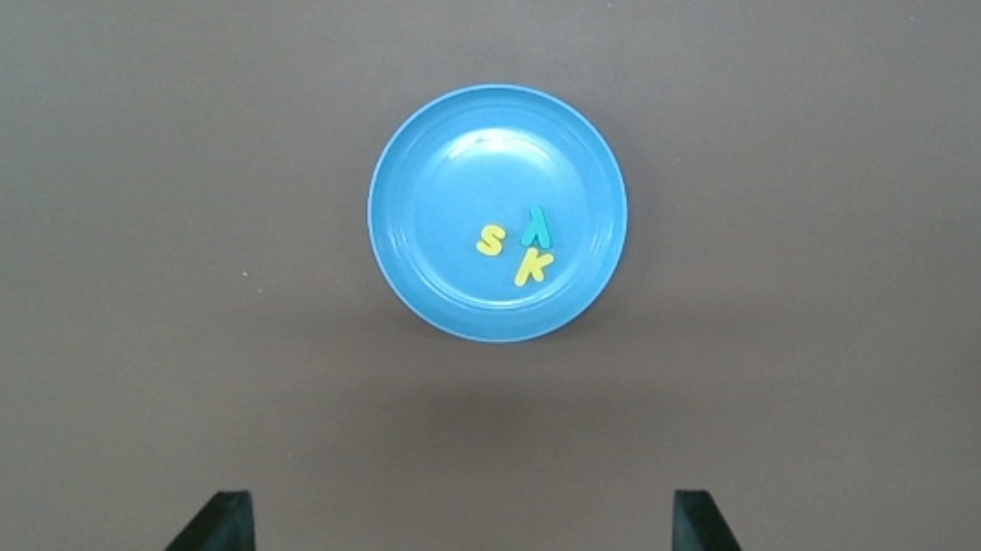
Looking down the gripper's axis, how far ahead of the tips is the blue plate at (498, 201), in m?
Around 0.401 metres
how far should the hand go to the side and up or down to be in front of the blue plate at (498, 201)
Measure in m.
0.000 metres to the right, 0.056 metres up
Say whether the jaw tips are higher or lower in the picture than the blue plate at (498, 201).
Lower
